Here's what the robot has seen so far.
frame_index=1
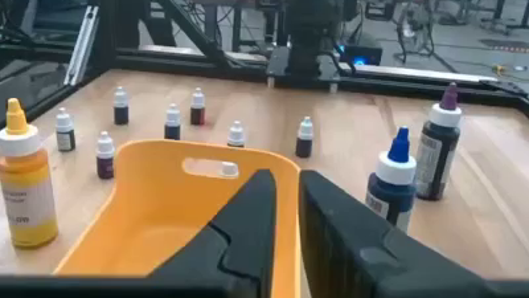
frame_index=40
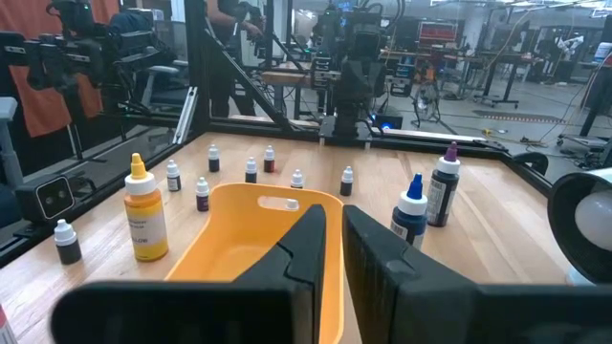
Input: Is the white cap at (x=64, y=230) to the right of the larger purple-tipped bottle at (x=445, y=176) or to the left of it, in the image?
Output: Left
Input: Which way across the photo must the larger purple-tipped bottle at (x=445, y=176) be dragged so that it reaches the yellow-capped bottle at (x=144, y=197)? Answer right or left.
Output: Left
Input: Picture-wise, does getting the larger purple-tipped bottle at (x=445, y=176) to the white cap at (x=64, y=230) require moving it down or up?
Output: Down
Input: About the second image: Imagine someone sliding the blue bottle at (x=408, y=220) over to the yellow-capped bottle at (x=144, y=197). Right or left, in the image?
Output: Left
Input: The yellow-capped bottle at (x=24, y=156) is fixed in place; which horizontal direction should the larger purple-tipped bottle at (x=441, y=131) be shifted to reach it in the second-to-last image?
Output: Left
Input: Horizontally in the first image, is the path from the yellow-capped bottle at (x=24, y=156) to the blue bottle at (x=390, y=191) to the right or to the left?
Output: Right
